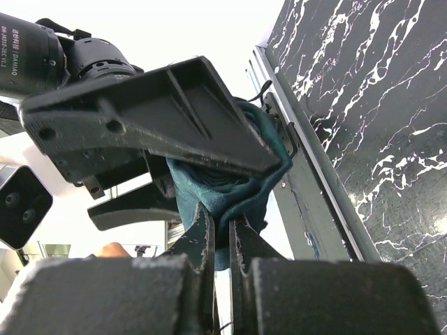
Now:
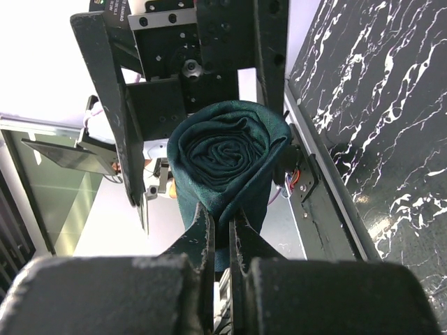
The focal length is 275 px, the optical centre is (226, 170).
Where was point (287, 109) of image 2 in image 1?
[265, 80]
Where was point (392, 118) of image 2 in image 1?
[377, 79]
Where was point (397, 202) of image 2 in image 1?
[380, 164]
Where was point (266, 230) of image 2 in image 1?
hidden
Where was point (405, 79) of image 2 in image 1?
[392, 37]
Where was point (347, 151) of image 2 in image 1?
[328, 117]
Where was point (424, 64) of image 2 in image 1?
[412, 19]
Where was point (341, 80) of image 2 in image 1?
[322, 43]
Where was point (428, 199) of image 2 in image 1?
[412, 159]
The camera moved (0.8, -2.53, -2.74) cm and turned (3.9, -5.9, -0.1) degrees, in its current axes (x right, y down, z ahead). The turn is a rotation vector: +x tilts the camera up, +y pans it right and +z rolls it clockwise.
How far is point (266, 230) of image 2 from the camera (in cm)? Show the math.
Same point in image 1: hidden, so can't triangulate
Depth by eye: about 74.3 cm
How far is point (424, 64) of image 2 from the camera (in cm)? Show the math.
Same point in image 1: (412, 19)
Lens distortion: small
Corrected for the turn = (412, 19) rotated by (-3.9, 5.9, 0.1) degrees = (449, 32)
Shift in y = 32 - 64 = -32 px
Pixels from centre = 32 - 170 = -138 px
Depth = (focal length * move down - pixels from centre * move ahead) / shift = (275 * (-2.53) - (-138) * (-2.74)) / (-32) = (-695.75 - 378.12) / (-32) = -1073.87 / (-32) = 33.6 cm
